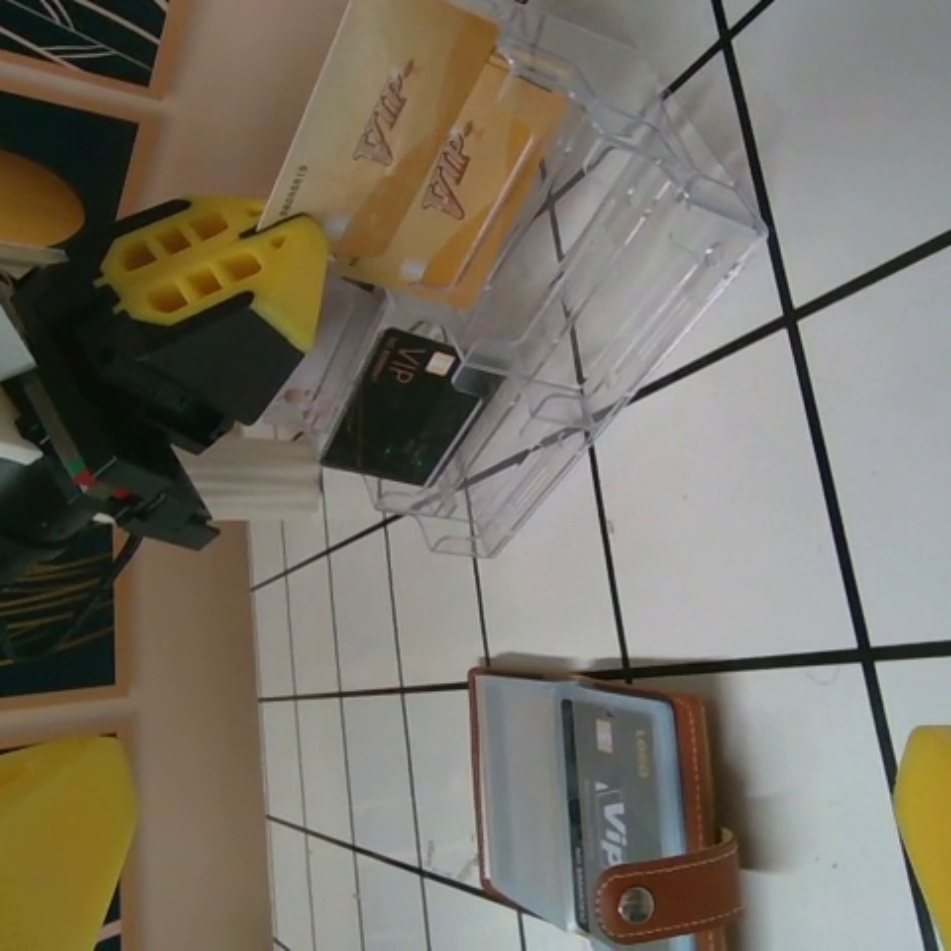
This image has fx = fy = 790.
If a printer prints this photo starting from its top edge, which of the grey card @ 627,785 or the dark card @ 417,409 gets printed first?
=> the dark card
From the camera's view, which side of the grey card @ 627,785 should I push, right or left, to slide it away from the dark card @ 417,409?
=> left
If a robot told to pick up whichever of the dark card @ 417,409 or the grey card @ 627,785 is on the left grabbed the wrong one, which did it grab?
=> the grey card
